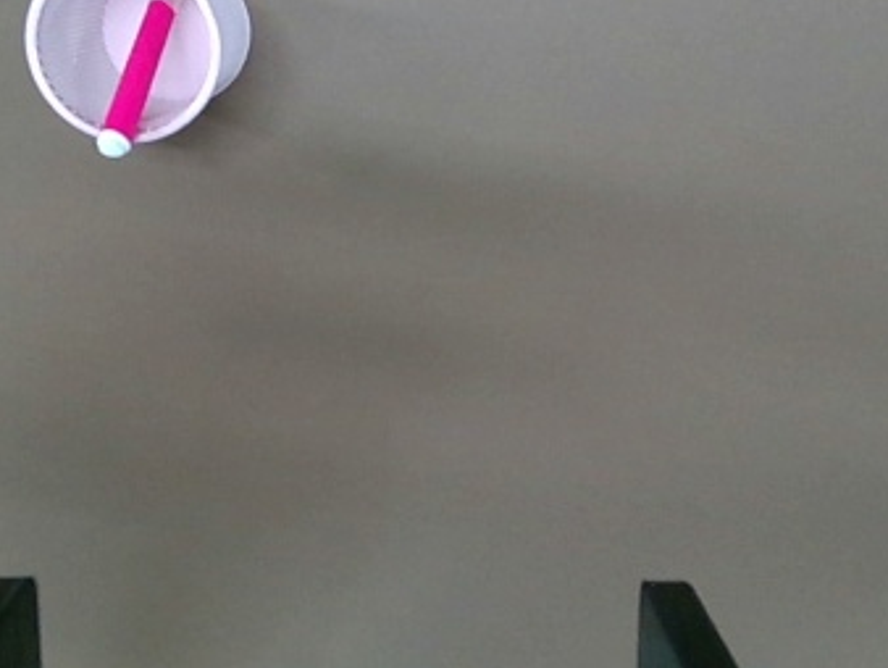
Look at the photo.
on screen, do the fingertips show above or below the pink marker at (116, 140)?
Below

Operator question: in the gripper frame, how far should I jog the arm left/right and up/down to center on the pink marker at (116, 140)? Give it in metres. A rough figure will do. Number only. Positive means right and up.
(-0.12, 0.07)

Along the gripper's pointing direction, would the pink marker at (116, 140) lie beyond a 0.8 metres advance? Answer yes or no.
No

